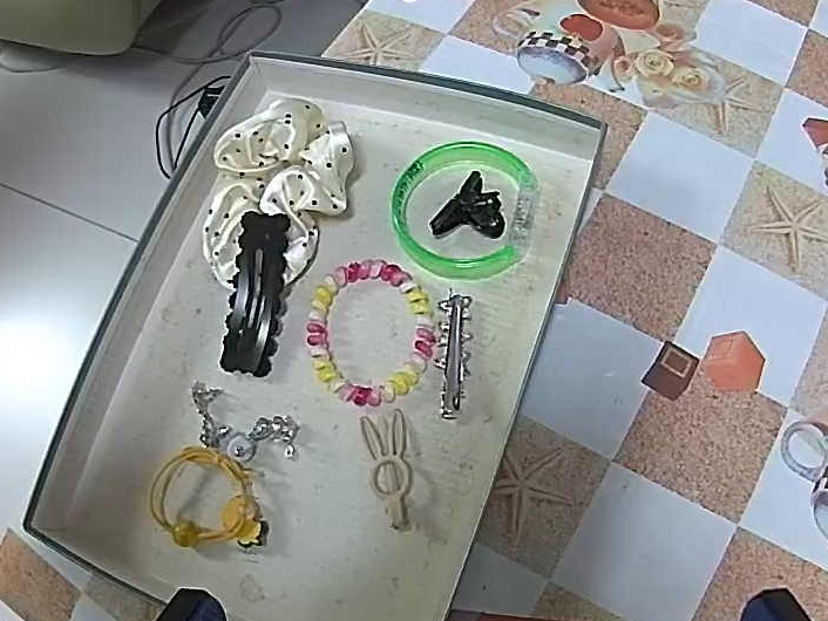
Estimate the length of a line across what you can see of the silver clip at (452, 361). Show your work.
Real size ≈ 6.0 cm
Opposite edges: (450, 419), (455, 294)
Apparent size = √((455 - 450)² + (419 - 294)²) = 125 px
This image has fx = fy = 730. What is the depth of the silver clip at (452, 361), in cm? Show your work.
Distance = focal length × real size / apparent size = 730 × 6.0 / 125 = 35.0 cm
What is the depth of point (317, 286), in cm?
35.8
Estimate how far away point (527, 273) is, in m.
0.36
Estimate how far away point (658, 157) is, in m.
0.37
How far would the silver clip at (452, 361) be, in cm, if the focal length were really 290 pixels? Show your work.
Distance = focal length × real size / apparent size = 290 × 6.0 / 125 = 13.9 cm
